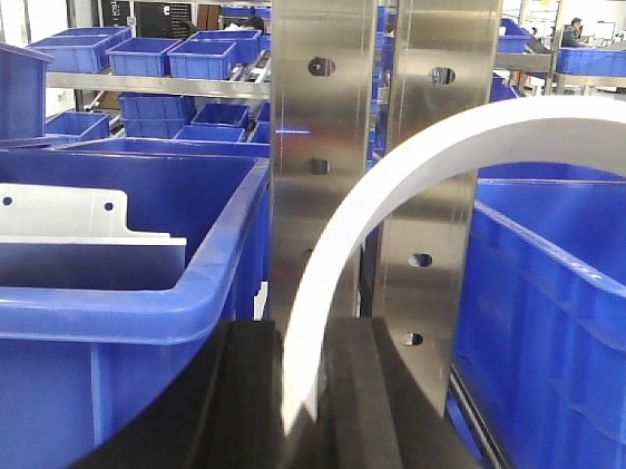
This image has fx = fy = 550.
Query: Compute the depth of the PVC pipe located at x=447, y=139 in camera coordinates. Give it in cm.
Result: 12.7 centimetres.
Query: Less than 50 centimetres between the lens and the blue crate located at x=90, y=301? Write 1 for yes and 0 for no.
Result: 1
Query: What's the depth of the steel shelf post located at x=325, y=123 in this frame? Give it in cm.
Result: 26.0 centimetres.
Query: What's the camera depth reading for the surface at x=87, y=391? Give it in cm.
Result: 22.9 centimetres.
